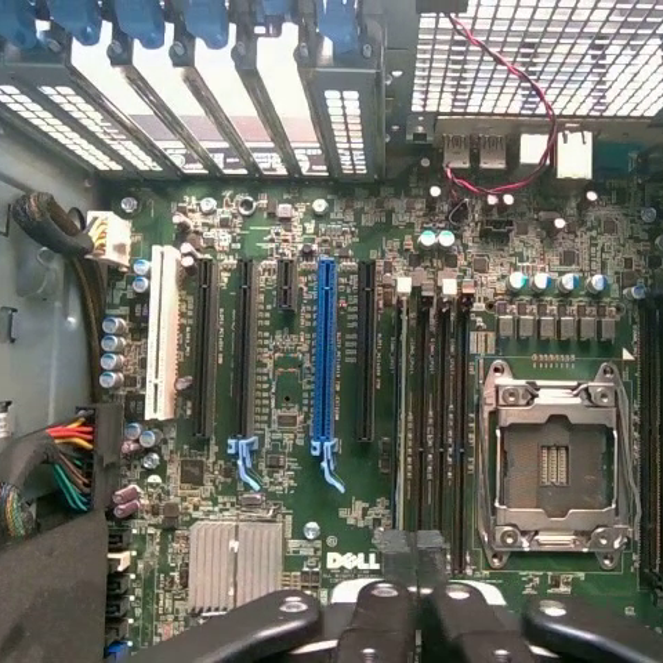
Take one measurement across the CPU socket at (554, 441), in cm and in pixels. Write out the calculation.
Actual size ≈ 8.5 cm
Endpoints: (554, 380), (554, 551)
Size in pixels = 551 − 380 = 171 px
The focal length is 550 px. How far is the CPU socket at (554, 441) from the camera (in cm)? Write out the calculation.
Distance from the camera = focal length × actual size ÷ size in pixels = 550 × 8.5 ÷ 171 = 27.3 cm
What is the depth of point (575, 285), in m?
0.274
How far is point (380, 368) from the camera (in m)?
0.280
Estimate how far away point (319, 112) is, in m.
0.207
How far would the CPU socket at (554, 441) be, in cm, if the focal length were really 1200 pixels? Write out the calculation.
Distance from the camera = focal length × actual size ÷ size in pixels = 1200 × 8.5 ÷ 171 = 59.6 cm
